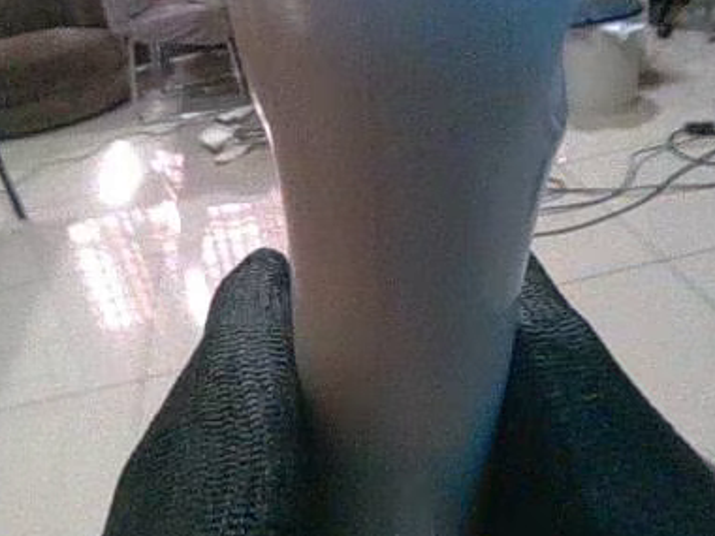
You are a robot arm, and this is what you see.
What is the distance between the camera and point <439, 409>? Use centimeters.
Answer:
7 cm
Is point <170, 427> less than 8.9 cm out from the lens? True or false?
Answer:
True
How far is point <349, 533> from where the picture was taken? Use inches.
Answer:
3 in
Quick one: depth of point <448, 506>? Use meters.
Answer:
0.07 m
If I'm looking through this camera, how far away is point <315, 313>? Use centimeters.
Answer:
6 cm
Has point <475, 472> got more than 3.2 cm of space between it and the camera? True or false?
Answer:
True
